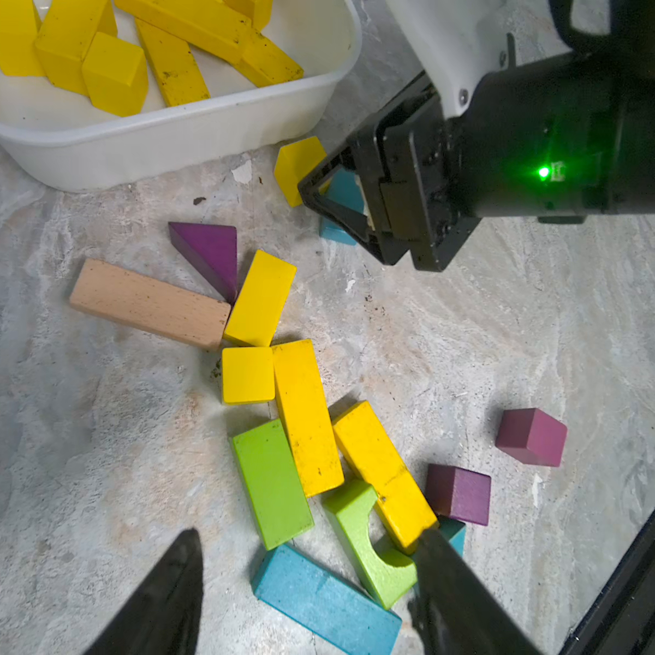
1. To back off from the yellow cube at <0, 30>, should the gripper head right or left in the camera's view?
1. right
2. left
1.
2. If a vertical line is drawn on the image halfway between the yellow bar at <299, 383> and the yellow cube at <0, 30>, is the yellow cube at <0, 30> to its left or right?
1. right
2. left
2.
